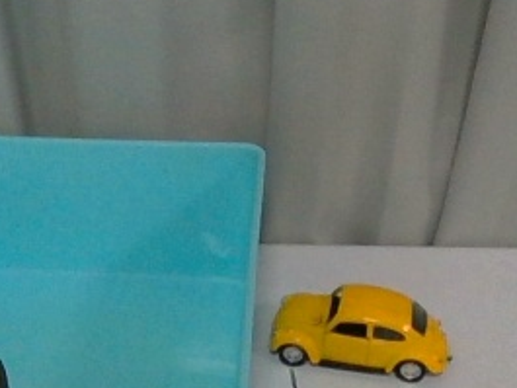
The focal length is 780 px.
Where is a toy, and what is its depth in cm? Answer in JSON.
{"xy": [359, 326], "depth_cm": 45.1}
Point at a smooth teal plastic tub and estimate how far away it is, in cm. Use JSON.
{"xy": [90, 266], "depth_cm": 54.2}
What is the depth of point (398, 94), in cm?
50.5
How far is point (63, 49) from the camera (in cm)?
50.2
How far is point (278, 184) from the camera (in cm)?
55.0
